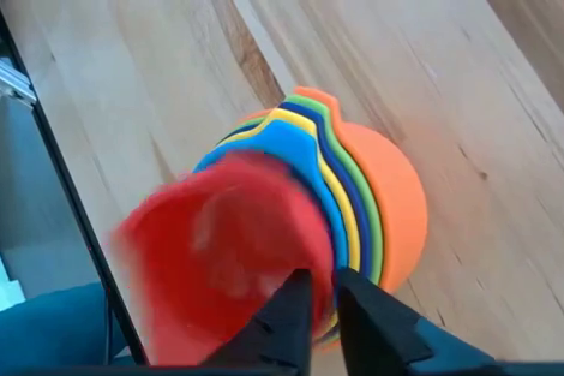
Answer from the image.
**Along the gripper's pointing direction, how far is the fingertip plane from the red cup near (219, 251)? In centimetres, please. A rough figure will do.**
Around 2 centimetres.

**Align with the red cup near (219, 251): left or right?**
Left.

